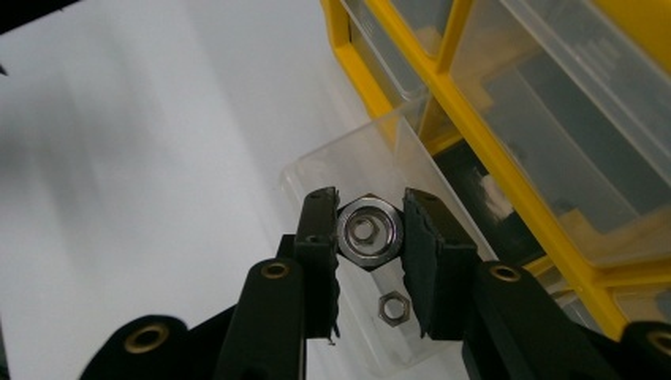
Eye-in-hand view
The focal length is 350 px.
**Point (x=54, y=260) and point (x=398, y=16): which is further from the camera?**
Farther: point (x=54, y=260)

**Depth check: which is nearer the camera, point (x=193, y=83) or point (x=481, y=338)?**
Point (x=481, y=338), it seems.

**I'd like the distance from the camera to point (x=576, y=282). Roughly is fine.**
15 cm from the camera.

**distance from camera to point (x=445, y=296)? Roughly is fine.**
It's 8 cm away.

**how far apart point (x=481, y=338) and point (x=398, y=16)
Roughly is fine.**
I'd say 18 cm.

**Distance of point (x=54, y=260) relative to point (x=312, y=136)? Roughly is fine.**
My estimate is 25 cm.

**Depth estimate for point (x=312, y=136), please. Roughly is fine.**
31 cm, roughly.

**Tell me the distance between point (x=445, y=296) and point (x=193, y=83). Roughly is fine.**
34 cm or so.

